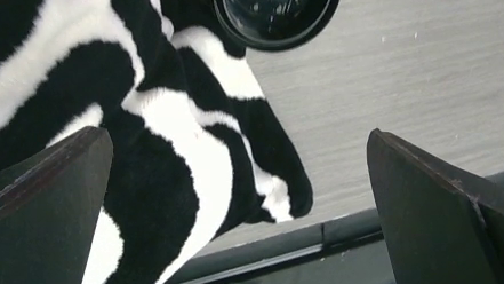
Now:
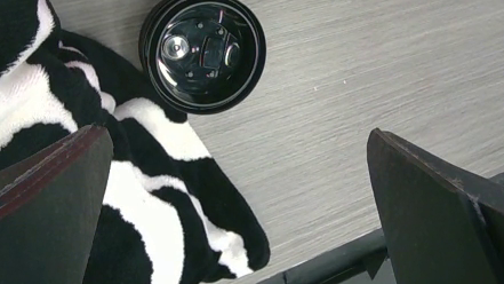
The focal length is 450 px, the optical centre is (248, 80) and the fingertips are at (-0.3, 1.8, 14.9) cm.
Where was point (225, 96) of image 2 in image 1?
[290, 35]
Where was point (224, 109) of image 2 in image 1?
[286, 49]
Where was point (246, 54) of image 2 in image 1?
out of view
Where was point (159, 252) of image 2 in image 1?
[206, 189]
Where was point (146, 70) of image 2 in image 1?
out of view
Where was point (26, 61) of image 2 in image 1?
out of view
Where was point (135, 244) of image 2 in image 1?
[184, 179]
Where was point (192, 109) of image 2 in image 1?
[253, 44]
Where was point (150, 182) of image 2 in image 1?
[204, 117]
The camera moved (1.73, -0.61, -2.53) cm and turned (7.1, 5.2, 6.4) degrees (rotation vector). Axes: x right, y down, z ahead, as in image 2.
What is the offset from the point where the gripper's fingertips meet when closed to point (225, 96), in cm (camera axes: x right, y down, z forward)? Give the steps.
Match in image 1: (290, 35)
Lens distortion: small
Without the rotation = (290, 35) rotated by (-7.1, -5.2, -6.4) degrees = (247, 89)
Disparity in x = 247 - 225 = 22 px
Pixels from centre = 247 - 248 = -1 px
Depth = (focal length · move right - pixels from centre · move ahead) / disparity = (450 · 1.73 - (-1) · (-2.53)) / 22 = (778.5 - 2.53) / 22 = 775.97 / 22 = 35.3 cm
Right of the camera = (x - centre x) · depth / focal length = (225 - 248) · 35.3 / 450 = -1.8 cm
Down from the camera = (y - centre y) · depth / focal length = (96 - 80) · 35.3 / 450 = 1.3 cm
From the fingertips = (right, down, depth) - fingertips = (-1.8, 1.3, 35.3) - (-0.3, 1.8, 14.9) = (-1.5, -0.5, 20.4) cm
Between the fingers? no
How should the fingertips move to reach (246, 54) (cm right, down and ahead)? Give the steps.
Match in image 1: out of view, so can't triangulate
Estimated depth ≈ 34.7 cm
Right of the camera = (x - centre x) · depth / focal length = (246 - 248) · 34.7 / 450 = -0.2 cm
Down from the camera = (y - centre y) · depth / focal length = (54 - 80) · 34.7 / 450 = -2.0 cm
From the fingertips = (right, down, depth) - fingertips = (-0.2, -2.0, 34.7) - (-0.3, 1.8, 14.9) = (0.1, -3.8, 19.8) cm
Between the fingers? no
